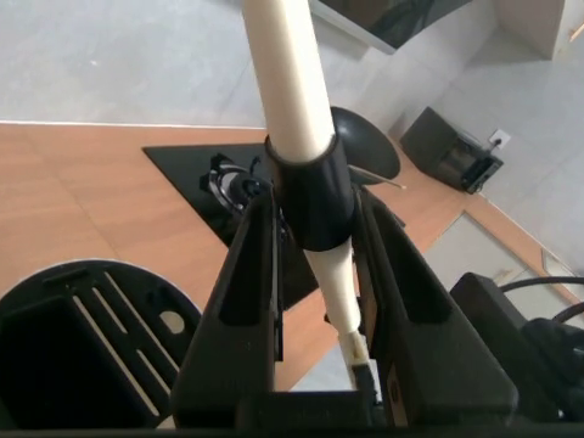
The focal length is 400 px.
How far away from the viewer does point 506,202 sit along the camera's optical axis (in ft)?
5.599

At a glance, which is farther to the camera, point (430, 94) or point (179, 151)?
point (430, 94)

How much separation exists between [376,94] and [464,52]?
56.1 centimetres

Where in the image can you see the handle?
(288,85)

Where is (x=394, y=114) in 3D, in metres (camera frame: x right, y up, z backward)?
(0.452, 0.459, -1.743)

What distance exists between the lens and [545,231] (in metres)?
1.601

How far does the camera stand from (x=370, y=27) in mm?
949

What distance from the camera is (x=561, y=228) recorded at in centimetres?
159.2

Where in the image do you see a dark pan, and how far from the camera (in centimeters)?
(366,140), 116.3 centimeters

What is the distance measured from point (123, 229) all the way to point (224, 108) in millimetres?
520

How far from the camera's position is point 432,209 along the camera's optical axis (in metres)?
1.332

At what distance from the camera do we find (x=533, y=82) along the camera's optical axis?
1687 millimetres

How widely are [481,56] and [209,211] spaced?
1.628 m

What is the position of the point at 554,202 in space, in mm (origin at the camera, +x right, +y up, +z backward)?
(1089, 68, -1626)

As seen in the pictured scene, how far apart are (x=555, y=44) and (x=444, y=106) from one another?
1.701 ft

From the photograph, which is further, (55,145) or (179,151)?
(179,151)

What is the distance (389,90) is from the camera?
5.002 feet

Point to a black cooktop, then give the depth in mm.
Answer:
(203, 177), 779 mm

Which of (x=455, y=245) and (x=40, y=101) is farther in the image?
(x=455, y=245)

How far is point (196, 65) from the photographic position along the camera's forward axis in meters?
0.829
